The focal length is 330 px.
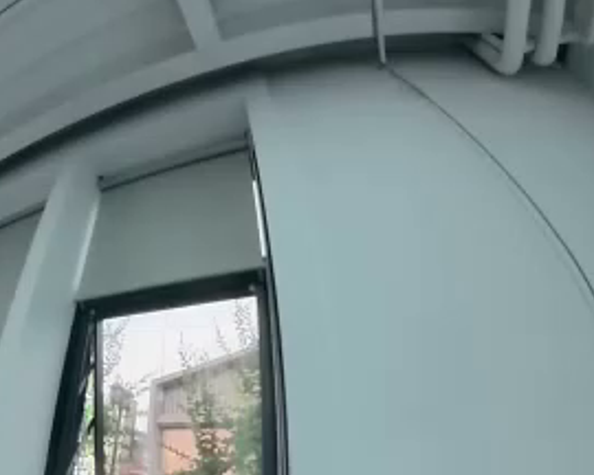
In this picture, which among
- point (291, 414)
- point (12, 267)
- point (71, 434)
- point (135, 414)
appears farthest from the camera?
point (12, 267)

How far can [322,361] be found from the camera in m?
0.644

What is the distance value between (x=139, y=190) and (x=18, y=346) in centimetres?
89.6

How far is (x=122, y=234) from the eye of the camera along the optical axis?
1252 millimetres

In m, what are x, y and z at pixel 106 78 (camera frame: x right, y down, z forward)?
(-0.826, -0.827, 1.433)

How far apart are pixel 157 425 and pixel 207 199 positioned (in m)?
0.894

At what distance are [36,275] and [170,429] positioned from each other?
0.724m

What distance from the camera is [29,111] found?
139.5cm

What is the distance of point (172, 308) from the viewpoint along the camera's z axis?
45.45 inches

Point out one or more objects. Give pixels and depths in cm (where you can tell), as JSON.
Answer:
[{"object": "window", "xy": [179, 388]}, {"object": "blind", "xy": [170, 223], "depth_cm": 126.1}]

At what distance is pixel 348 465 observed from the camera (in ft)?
1.682

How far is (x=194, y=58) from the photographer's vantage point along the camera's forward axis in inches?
52.15

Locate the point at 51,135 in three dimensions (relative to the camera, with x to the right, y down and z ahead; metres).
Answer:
(-1.178, -0.615, 1.431)

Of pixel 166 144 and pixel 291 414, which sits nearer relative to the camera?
pixel 291 414

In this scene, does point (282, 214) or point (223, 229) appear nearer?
point (282, 214)

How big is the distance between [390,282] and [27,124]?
1.664m

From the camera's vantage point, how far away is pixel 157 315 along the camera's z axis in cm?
116.4

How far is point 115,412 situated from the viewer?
3.126 feet
